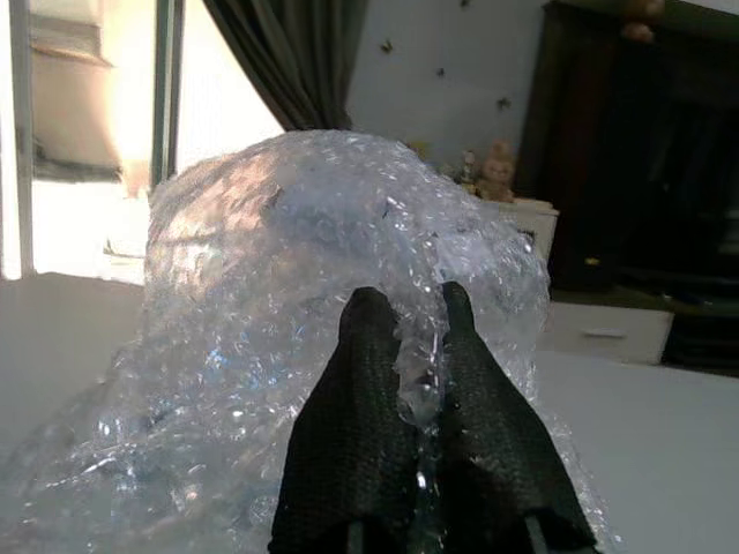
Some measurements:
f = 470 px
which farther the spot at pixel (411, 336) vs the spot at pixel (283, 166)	spot at pixel (283, 166)
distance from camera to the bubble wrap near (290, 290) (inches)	5
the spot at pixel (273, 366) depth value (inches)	5
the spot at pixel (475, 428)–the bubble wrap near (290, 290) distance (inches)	3
